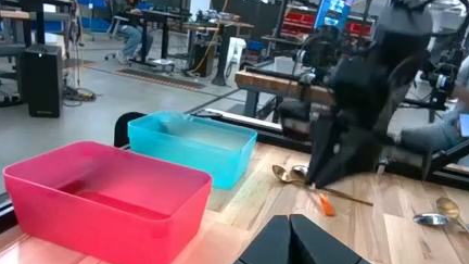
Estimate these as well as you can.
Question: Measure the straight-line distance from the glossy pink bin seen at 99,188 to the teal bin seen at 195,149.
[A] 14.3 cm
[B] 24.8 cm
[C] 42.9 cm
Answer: A

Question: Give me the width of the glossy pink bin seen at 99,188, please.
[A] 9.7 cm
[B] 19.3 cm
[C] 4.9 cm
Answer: B

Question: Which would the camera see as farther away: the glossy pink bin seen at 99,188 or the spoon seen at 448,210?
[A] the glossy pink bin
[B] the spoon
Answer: B

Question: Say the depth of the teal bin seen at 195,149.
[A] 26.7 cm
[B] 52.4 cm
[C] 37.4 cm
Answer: B

